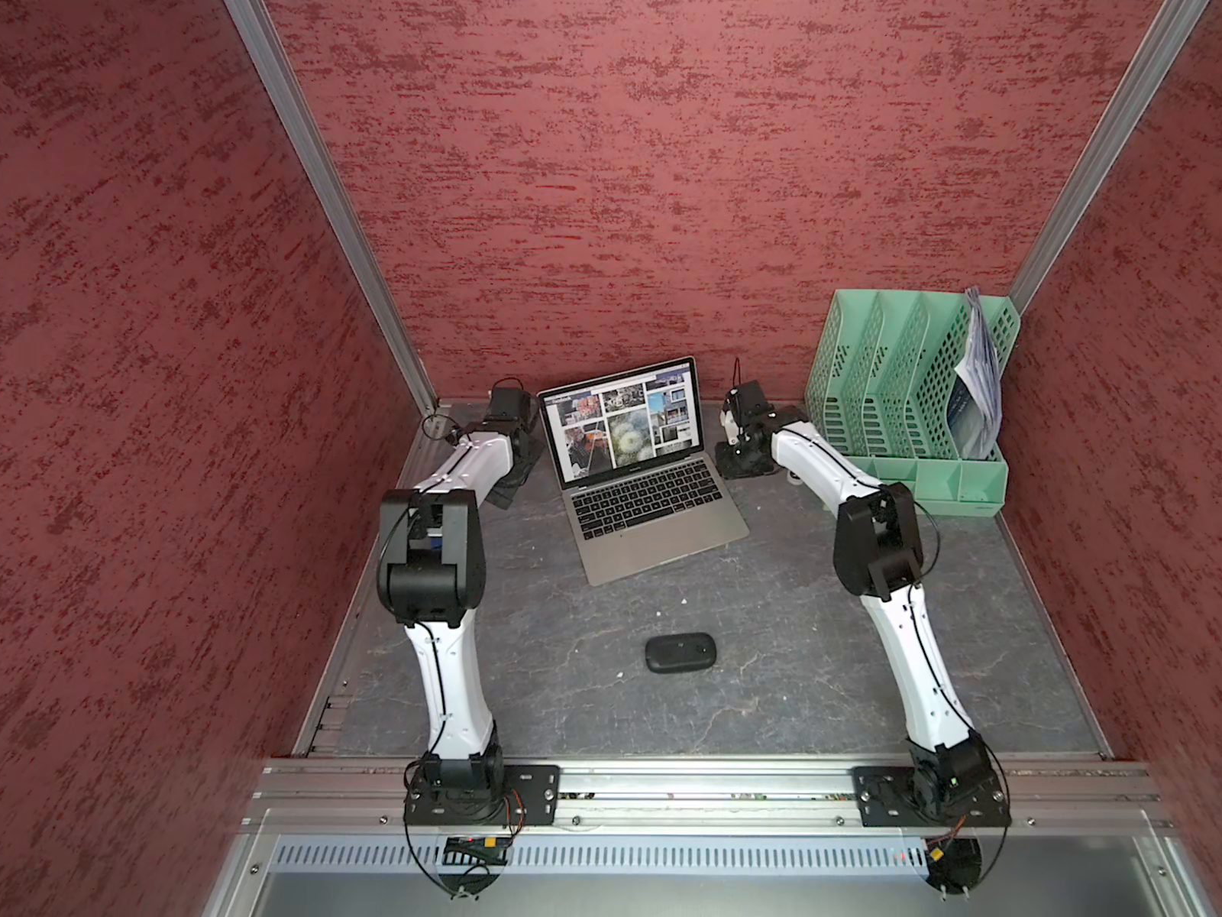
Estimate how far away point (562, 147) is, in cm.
84.9
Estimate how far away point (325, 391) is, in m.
0.90
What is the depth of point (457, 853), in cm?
73.6
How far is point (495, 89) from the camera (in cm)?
78.9
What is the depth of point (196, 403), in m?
0.66
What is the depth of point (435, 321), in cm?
110.2
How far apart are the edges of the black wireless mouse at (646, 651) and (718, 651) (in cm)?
11.3
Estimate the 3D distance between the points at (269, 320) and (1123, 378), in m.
1.24
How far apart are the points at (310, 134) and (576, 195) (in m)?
0.39
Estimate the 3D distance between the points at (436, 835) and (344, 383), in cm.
71.0
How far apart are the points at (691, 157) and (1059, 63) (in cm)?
52.3
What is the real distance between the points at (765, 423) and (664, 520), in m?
0.31
